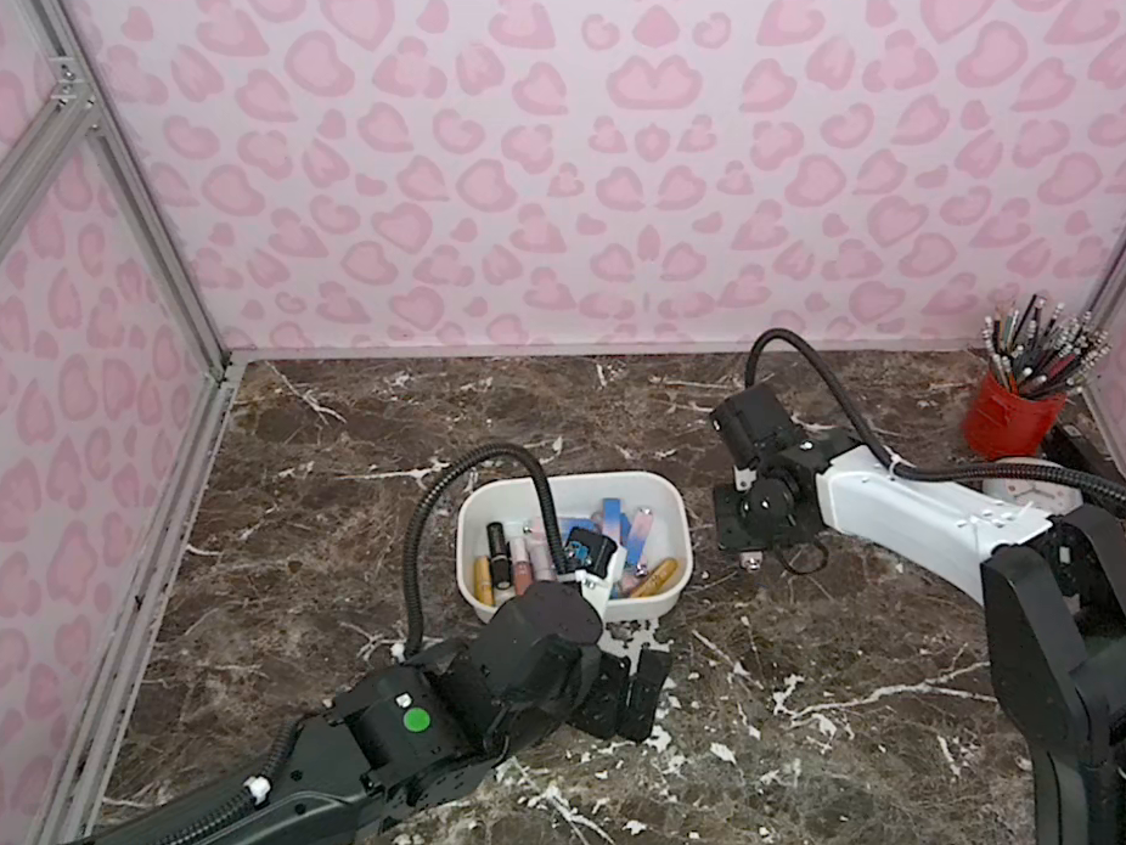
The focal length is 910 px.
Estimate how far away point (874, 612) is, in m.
0.989
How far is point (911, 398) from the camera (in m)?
1.190
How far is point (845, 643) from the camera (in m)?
0.963
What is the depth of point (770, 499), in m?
0.758
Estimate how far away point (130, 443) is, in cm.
108.9
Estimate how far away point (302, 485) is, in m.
1.104
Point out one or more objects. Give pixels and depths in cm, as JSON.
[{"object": "red pen holder cup", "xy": [1000, 423], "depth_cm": 105.5}, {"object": "bundle of pens", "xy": [1036, 350], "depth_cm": 104.7}]
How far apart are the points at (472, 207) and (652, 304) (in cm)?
27.3
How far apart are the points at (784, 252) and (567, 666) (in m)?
0.743
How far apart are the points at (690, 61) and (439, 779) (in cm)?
77.1
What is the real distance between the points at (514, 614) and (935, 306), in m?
0.890
